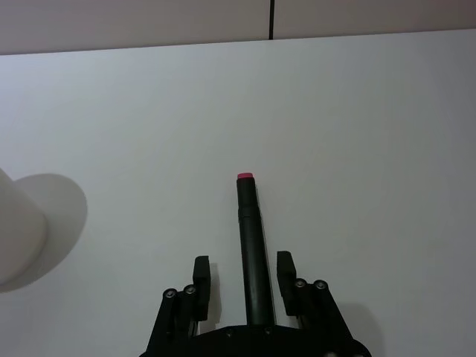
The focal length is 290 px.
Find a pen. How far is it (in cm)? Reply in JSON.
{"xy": [249, 231], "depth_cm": 19.8}
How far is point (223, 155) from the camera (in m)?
0.26
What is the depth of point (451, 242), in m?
0.21
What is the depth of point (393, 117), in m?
0.28
